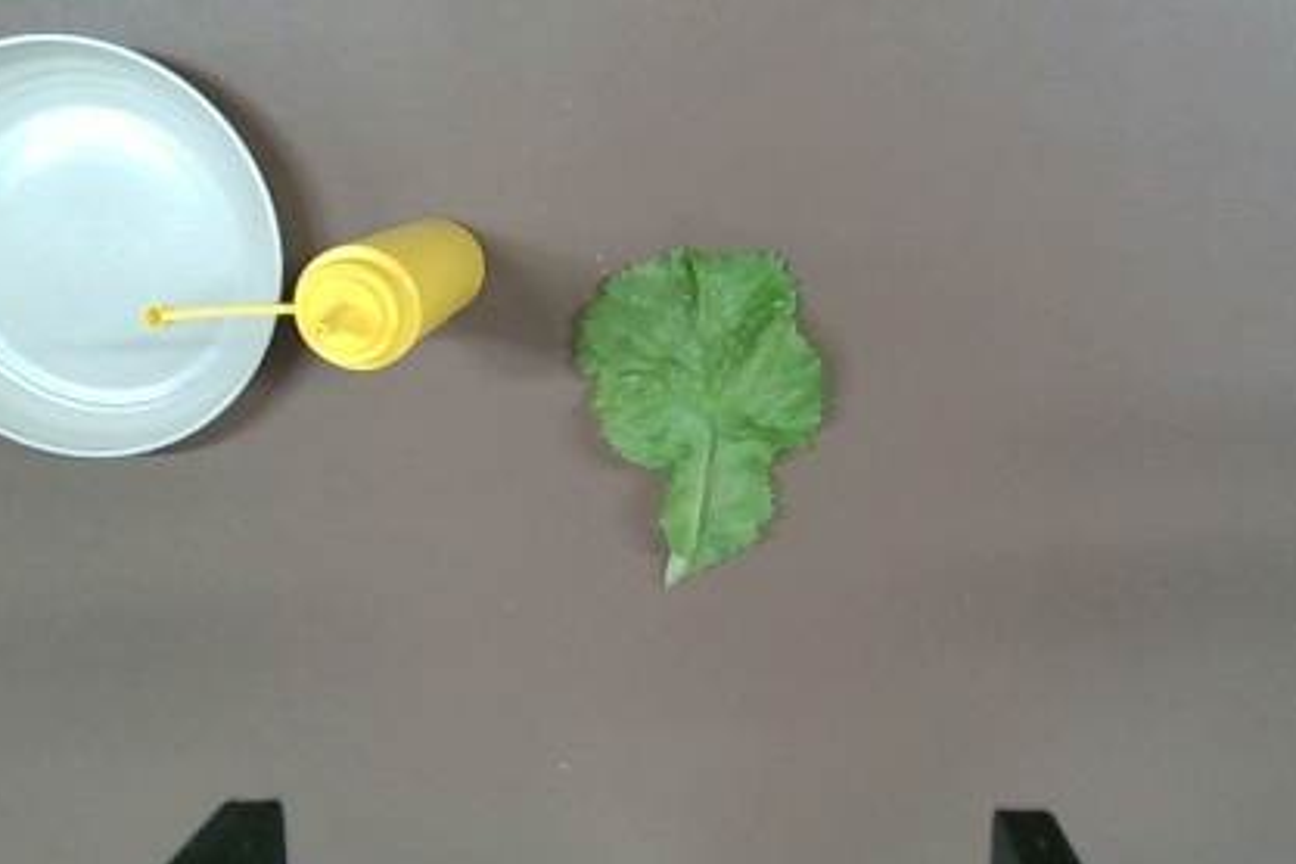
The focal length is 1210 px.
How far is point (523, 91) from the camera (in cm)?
56.9
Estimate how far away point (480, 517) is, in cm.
61.6
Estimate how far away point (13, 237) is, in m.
0.578
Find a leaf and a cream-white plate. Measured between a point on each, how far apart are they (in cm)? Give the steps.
Leaf: at (697, 362), depth ≈ 58.1 cm
Cream-white plate: at (54, 178), depth ≈ 57.2 cm
Gap in the image plane ≈ 32.0 cm
Depth gap = 58.1 − 57.2 = 0.9 cm
Distance = √(gap in the image plane² + depth gap²) = √(32.0² + 0.9²) = 32.0 cm
